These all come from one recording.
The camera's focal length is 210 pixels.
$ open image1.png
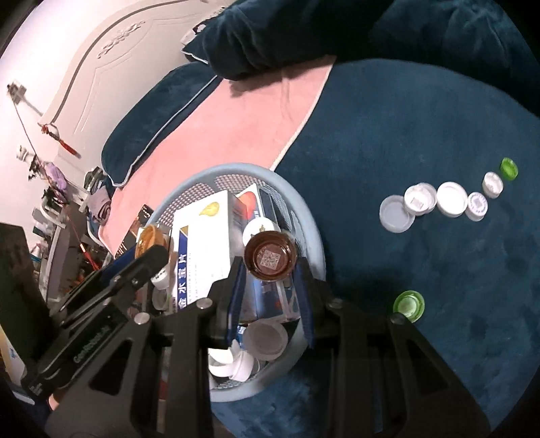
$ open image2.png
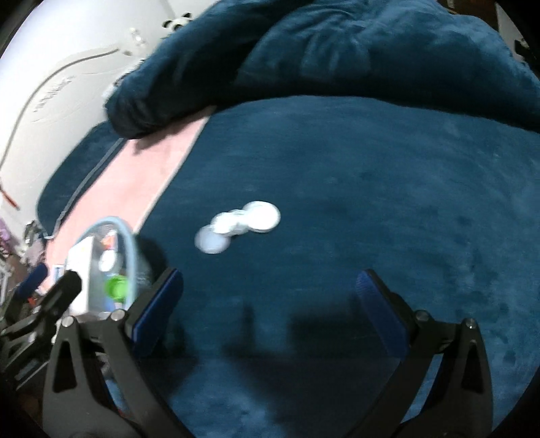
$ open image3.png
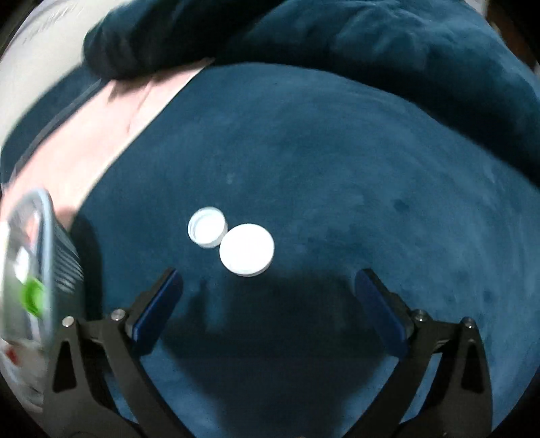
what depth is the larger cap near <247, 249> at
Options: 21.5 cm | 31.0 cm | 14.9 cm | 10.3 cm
14.9 cm
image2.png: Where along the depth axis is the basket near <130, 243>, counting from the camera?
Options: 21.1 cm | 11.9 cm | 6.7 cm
21.1 cm
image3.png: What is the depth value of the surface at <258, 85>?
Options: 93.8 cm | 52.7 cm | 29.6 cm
29.6 cm
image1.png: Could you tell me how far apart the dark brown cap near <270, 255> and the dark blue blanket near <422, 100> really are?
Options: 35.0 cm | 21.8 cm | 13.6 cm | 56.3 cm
35.0 cm
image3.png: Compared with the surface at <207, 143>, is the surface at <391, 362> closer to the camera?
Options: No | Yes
Yes
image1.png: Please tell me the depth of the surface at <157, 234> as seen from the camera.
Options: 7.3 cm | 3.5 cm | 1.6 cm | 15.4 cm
15.4 cm
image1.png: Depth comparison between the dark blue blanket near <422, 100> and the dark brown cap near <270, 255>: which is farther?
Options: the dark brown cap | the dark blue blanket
the dark blue blanket
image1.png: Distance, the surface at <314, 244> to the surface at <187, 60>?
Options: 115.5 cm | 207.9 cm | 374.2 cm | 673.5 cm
115.5 cm
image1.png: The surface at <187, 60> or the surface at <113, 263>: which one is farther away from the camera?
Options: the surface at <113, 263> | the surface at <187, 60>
the surface at <187, 60>
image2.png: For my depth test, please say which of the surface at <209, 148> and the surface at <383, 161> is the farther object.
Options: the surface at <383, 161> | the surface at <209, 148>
the surface at <209, 148>
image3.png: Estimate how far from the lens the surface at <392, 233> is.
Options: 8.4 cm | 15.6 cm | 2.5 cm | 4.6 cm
15.6 cm
